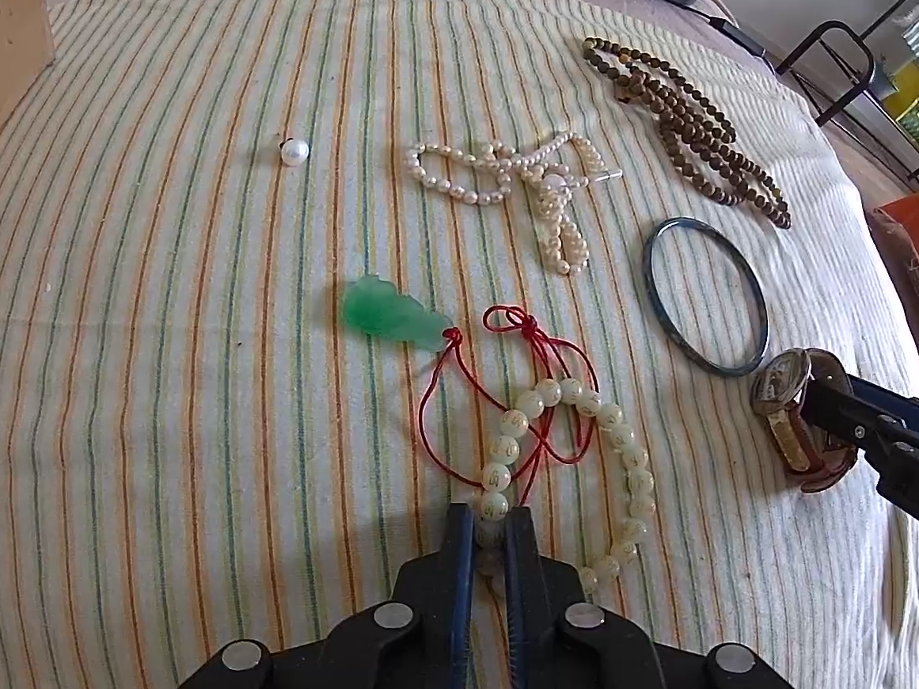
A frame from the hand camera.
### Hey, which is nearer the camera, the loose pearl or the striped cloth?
The striped cloth.

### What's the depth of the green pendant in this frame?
12.7 cm.

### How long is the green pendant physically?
2.9 cm.

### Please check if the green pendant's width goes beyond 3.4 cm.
Nope.

